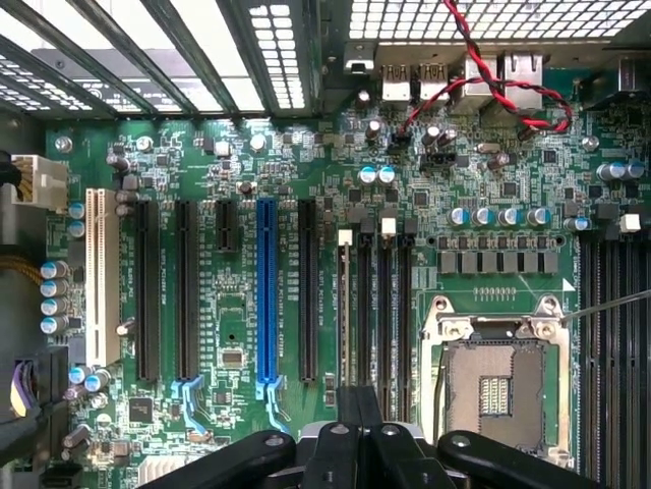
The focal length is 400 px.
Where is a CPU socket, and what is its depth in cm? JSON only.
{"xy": [495, 387], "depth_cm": 20.4}
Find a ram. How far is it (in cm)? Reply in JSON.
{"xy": [345, 317], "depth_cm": 20.3}
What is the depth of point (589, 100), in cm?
19.9
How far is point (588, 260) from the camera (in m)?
0.20
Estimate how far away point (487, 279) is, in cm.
20.4
